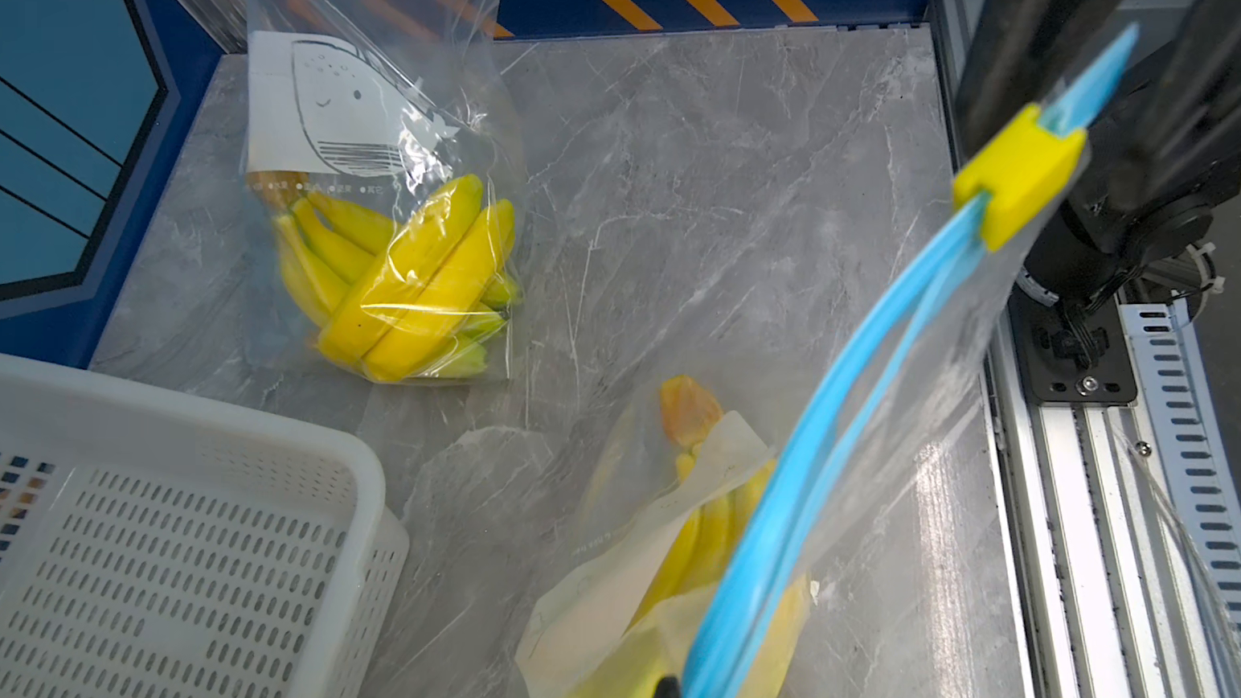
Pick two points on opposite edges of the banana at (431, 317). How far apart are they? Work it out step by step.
True size: about 14.5 cm
Edges: (380, 381), (514, 216)
Apparent size = sqrt((514 - 380)^2 + (381 - 216)^2) = 213 px
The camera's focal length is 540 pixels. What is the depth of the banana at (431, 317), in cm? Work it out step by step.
Depth = focal length * true size / apparent size = 540 * 14.5 / 213 = 36.8 cm
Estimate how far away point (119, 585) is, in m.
0.378
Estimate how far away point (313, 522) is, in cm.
38.3
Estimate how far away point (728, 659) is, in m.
0.079
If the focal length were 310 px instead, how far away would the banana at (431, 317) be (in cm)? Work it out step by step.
Depth = focal length * true size / apparent size = 310 * 14.5 / 213 = 21.1 cm
